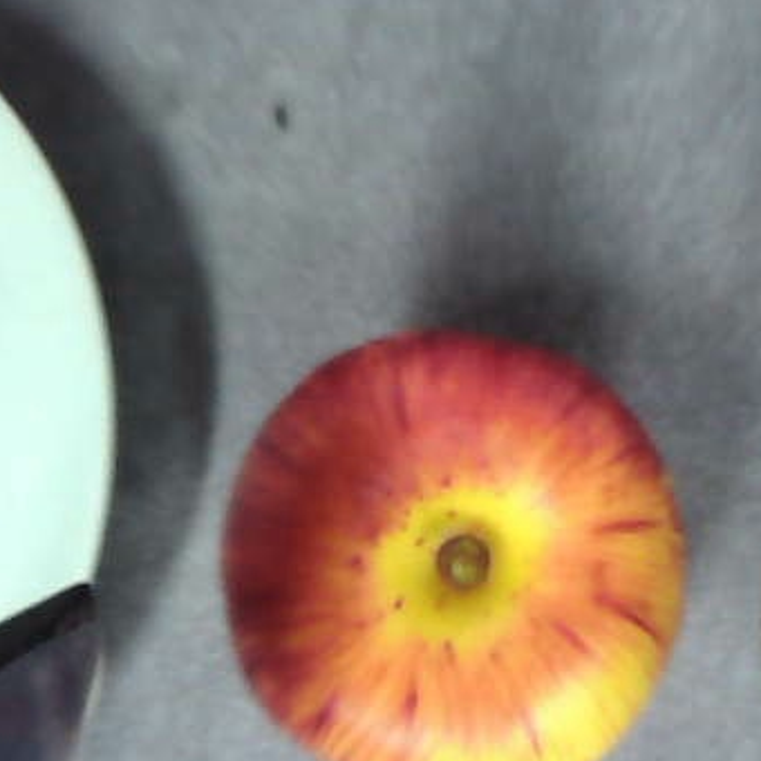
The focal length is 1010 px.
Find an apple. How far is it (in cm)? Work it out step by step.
Position in the image: (455, 549)
Edge pixels: (245, 459), (663, 669)
Span in the image = √((663 - 245)² + (669 - 459)²) = 468 px
Actual span ≈ 6.5 cm
Depth = focal length × actual span / span in the image = 1010 × 6.5 / 468 = 14.0 cm
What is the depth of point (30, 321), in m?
0.204
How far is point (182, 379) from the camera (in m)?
0.211
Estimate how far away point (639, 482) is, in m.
0.139
